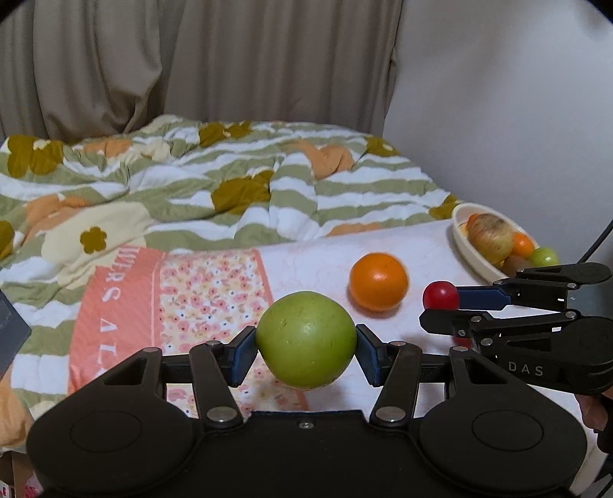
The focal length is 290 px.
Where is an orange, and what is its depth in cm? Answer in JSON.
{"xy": [377, 279], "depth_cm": 25.2}
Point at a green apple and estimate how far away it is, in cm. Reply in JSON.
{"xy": [305, 336], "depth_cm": 12.4}
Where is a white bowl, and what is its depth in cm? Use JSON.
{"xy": [460, 215], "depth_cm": 40.3}
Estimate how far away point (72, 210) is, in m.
0.531
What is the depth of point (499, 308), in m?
0.174
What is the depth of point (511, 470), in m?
0.034
